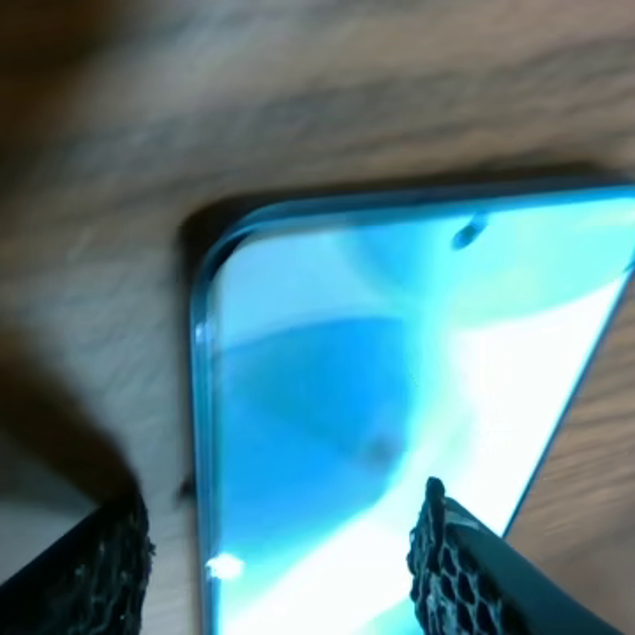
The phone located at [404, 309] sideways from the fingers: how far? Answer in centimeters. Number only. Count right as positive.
1.8

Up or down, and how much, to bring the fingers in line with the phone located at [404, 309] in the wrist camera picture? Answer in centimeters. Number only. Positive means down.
-3.7

